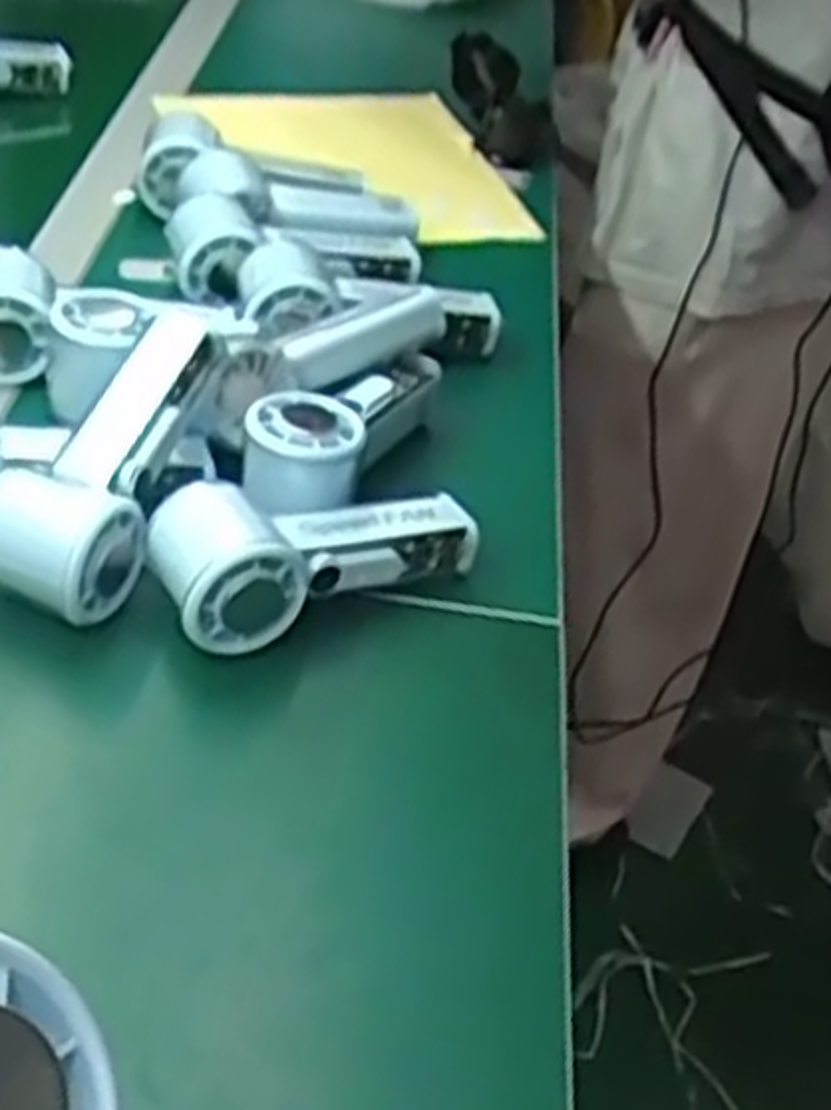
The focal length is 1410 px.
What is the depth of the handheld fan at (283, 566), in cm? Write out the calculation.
Endpoints: (146, 543), (475, 558)
Actual size ~ 14.9 cm
Size in pixels = sqrt((475 - 146)**2 + (558 - 543)**2) = 329 px
Distance = focal length * actual size / size in pixels = 1410 * 14.9 / 329 = 63.9 cm
